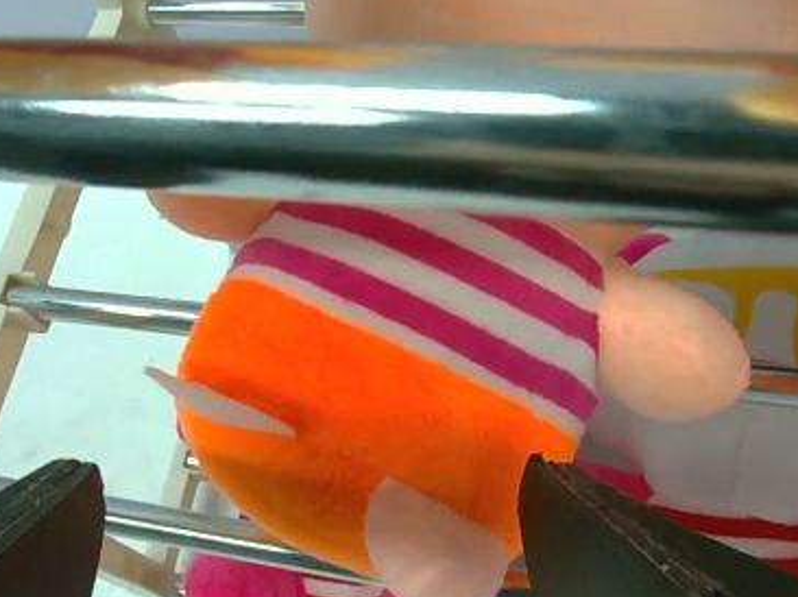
Looking down the gripper's axis, the fingertips are behind the stuffed toy at pixel column 382, row 362 by 1.4cm.
With respect to the fingers, the stuffed toy at pixel column 382, row 362 is located on the right.
